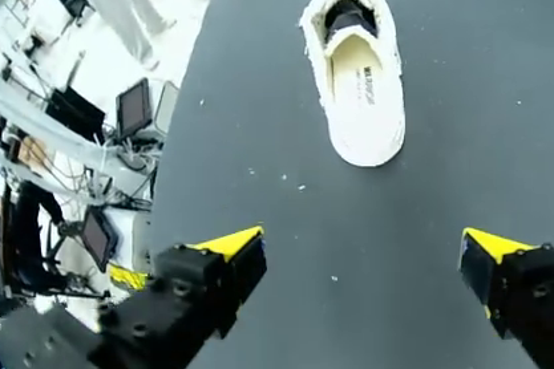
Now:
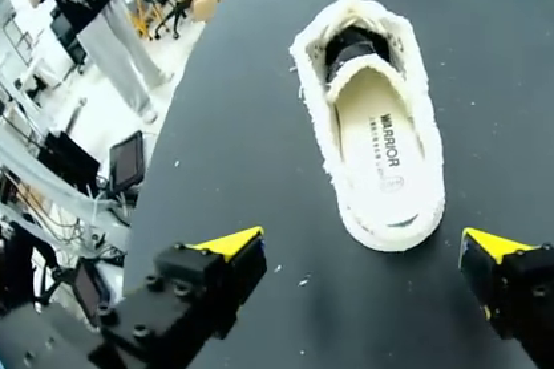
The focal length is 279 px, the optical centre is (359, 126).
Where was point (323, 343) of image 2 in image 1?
[312, 235]
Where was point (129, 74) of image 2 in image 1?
[132, 24]
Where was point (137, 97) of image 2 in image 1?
[139, 45]
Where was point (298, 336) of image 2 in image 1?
[294, 230]
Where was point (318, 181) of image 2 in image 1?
[315, 115]
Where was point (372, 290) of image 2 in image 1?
[349, 195]
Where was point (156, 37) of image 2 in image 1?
out of view
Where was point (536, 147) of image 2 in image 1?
[486, 104]
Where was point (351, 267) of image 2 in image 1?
[335, 178]
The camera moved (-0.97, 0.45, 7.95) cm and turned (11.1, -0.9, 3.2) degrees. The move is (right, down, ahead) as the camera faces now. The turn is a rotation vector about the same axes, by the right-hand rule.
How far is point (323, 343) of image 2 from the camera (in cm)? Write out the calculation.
Match in image 1: (312, 235)
Lens distortion: too large to triangulate
Depth by eye ≈ 15.0 cm
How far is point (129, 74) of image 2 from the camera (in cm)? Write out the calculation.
Match in image 1: (132, 24)
Lens distortion: too large to triangulate
Depth by eye ≈ 127.0 cm
